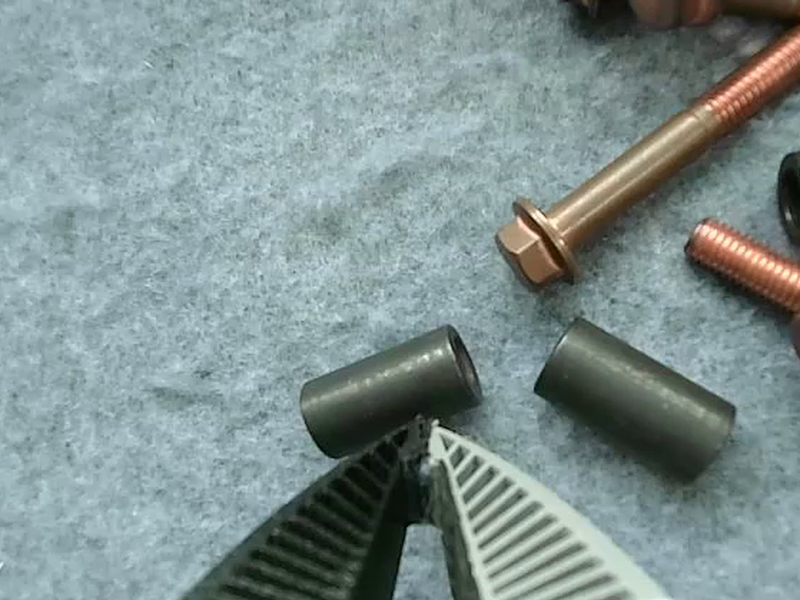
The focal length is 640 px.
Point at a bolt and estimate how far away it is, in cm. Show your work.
Pixel: (663, 152)
Edge pixels: (512, 265), (788, 30)
Span in the image = √((788 − 512)² + (265 − 30)²) = 362 px
True span ≈ 7.3 cm
Distance = focal length × true span ÷ span in the image = 640 × 7.3 ÷ 362 = 12.9 cm
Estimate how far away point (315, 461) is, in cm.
14.7
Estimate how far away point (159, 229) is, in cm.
16.0
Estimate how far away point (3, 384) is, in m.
0.166
